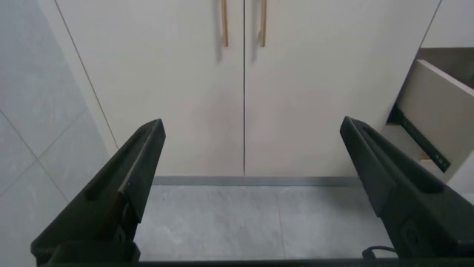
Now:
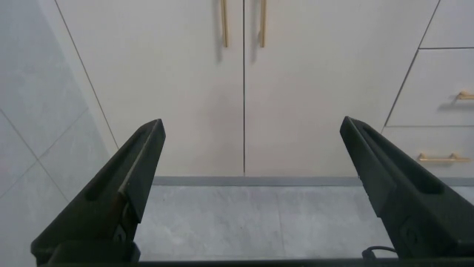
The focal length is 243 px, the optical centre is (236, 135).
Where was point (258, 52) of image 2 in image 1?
[258, 52]
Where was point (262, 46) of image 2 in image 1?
[263, 46]
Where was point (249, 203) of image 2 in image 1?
[249, 203]
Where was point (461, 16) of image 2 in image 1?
[463, 16]
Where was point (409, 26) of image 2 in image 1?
[410, 25]
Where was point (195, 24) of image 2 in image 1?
[196, 23]
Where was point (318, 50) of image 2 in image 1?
[319, 49]
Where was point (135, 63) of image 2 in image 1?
[134, 62]
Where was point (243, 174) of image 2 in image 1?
[243, 174]
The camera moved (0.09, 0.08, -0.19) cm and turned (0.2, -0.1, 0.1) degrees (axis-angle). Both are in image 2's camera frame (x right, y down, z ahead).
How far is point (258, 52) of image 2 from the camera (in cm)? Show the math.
In image 1: (258, 52)
Lens distortion: small
Without the rotation = (258, 52) rotated by (-0.2, 0.1, -0.1) degrees = (258, 53)
Disparity in y = 53 - 52 = 1 px, too small to triangulate
Estimated depth ≈ 56.8 cm
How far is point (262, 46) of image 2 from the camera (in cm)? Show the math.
In image 1: (263, 46)
Lens distortion: small
Without the rotation = (263, 46) rotated by (-0.2, 0.1, -0.1) degrees = (263, 47)
Disparity in x = 263 - 262 = 1 px, too small to triangulate
Estimated depth ≈ 53.9 cm
